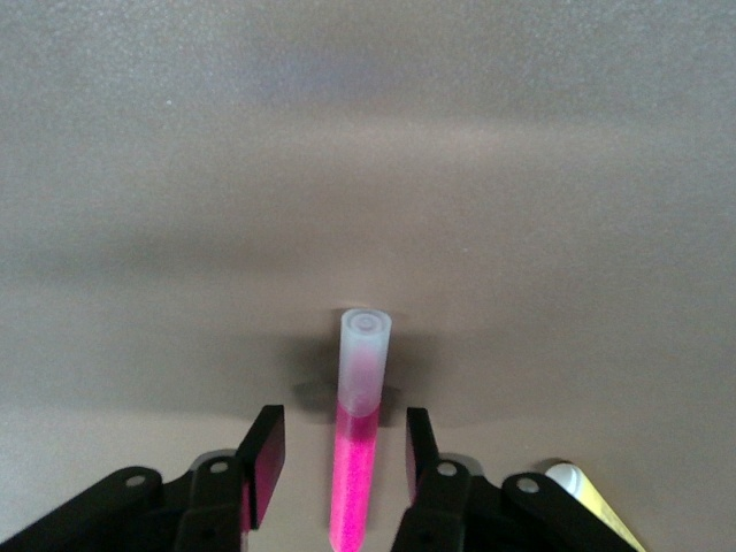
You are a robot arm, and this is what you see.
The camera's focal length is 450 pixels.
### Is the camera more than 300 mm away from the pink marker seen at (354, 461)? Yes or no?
No

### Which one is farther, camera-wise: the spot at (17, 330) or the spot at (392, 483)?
spot at (392, 483)

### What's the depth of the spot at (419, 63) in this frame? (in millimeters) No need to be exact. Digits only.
106

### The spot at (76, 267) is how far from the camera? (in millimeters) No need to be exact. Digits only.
141

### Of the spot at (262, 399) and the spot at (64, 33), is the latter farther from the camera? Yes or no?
No

